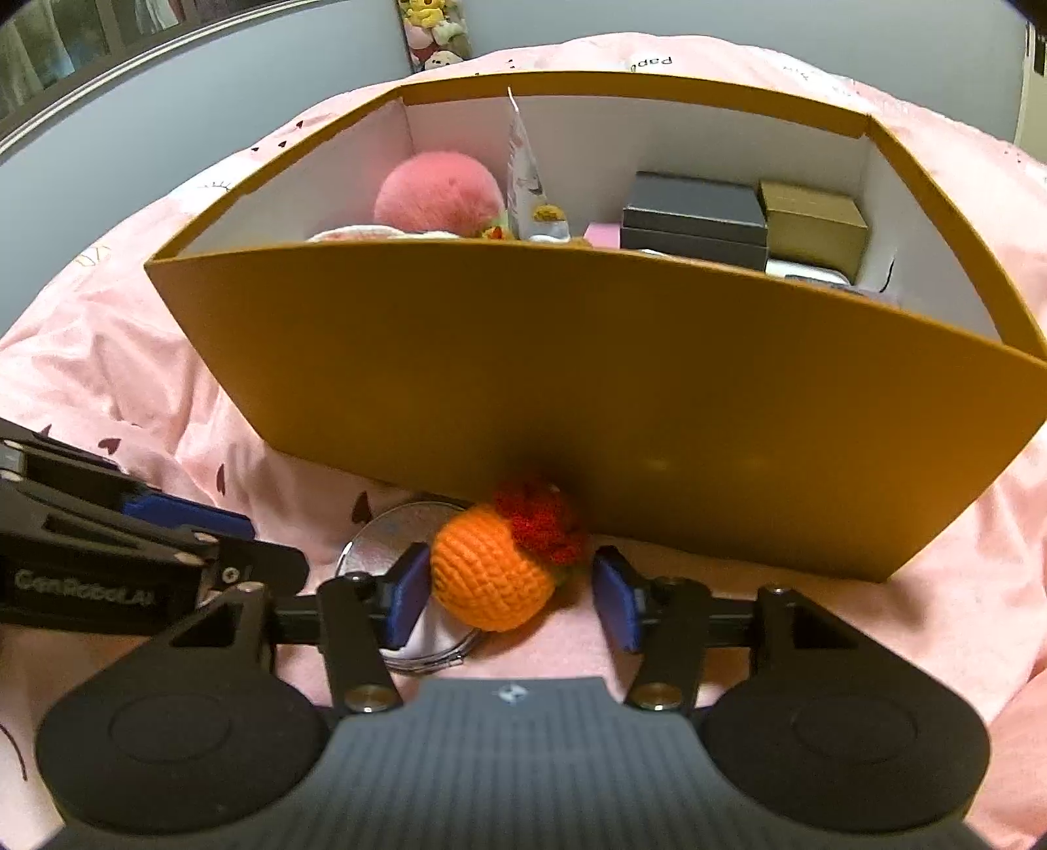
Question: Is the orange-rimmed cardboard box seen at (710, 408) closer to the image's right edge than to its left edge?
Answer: yes

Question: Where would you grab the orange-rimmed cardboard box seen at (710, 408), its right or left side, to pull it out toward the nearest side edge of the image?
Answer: right

